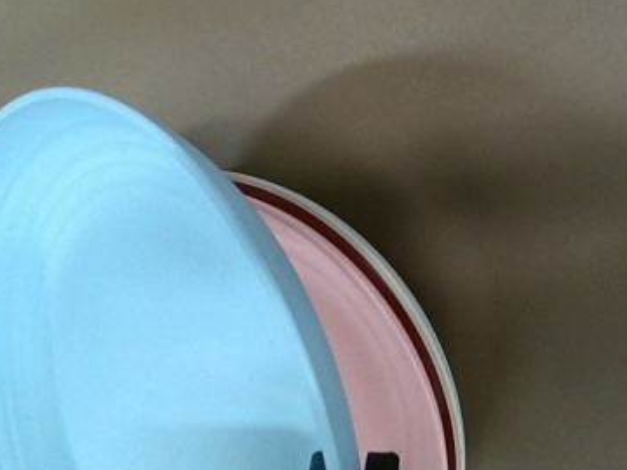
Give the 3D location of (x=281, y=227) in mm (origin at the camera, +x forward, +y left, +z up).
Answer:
(234, 10, 3)

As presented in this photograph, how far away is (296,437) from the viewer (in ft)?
0.61

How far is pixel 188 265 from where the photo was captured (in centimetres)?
19.5

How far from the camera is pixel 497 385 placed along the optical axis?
238mm

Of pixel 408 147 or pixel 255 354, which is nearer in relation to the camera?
pixel 255 354

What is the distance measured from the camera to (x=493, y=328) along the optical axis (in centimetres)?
23.4

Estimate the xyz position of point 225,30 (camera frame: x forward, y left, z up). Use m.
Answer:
(0.273, 0.034, 0.081)

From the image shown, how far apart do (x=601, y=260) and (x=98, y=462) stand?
0.18 m

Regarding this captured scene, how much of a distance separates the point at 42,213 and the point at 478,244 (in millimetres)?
141

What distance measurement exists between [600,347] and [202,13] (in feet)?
0.65

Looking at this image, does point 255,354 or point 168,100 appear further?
point 168,100

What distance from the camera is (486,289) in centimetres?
23.3

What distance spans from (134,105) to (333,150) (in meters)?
0.10

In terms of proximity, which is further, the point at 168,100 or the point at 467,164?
the point at 168,100

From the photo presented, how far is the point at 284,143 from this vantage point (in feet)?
0.88

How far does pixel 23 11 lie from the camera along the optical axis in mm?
333

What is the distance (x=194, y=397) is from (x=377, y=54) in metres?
0.13

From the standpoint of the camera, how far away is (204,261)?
0.625 feet

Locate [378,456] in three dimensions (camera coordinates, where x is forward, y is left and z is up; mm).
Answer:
(154, -15, -51)

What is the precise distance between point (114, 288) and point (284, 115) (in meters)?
0.09

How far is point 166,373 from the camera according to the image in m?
0.21
